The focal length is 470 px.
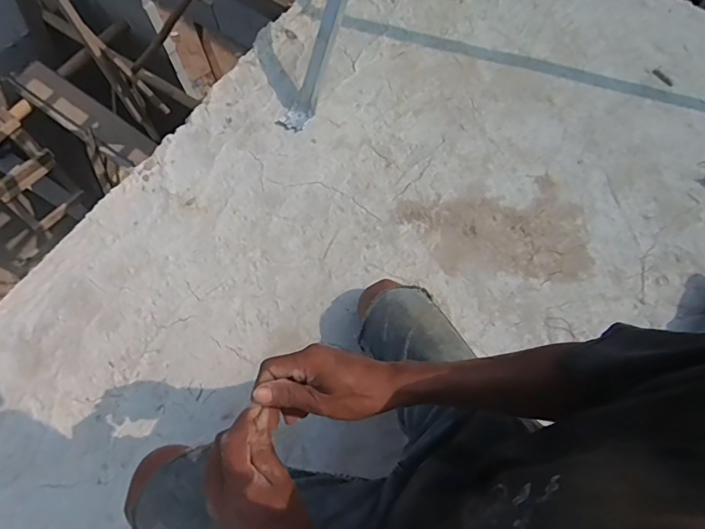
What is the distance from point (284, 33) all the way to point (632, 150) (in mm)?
932

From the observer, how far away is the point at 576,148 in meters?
1.14

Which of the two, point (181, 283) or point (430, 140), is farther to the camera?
point (430, 140)

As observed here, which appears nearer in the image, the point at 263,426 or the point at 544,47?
the point at 263,426

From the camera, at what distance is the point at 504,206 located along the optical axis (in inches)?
42.05

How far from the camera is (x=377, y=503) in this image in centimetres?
58.4

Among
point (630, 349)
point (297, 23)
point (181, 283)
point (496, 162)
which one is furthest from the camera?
point (297, 23)

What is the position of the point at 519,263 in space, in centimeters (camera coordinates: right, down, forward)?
(36.6, -0.2, 101.4)

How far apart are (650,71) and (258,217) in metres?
1.12

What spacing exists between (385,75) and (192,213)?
23.30 inches

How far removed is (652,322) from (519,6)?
93.1 centimetres

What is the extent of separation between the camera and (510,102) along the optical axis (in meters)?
1.19

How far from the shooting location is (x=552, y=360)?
43.7 cm

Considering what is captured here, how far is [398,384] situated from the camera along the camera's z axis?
429 mm

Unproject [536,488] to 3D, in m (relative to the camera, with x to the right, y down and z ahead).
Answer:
(0.130, 0.158, 0.326)

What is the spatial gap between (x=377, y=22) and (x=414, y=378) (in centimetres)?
112.6

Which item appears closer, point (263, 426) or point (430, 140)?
point (263, 426)

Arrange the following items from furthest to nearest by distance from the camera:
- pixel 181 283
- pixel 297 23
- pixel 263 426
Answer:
pixel 297 23
pixel 181 283
pixel 263 426

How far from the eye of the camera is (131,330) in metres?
0.96

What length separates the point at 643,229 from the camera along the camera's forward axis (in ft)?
3.49

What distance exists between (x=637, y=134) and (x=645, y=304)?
45.6 cm

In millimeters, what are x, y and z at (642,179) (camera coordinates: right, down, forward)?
(697, -205, 1102)

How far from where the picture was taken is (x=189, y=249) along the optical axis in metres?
1.01
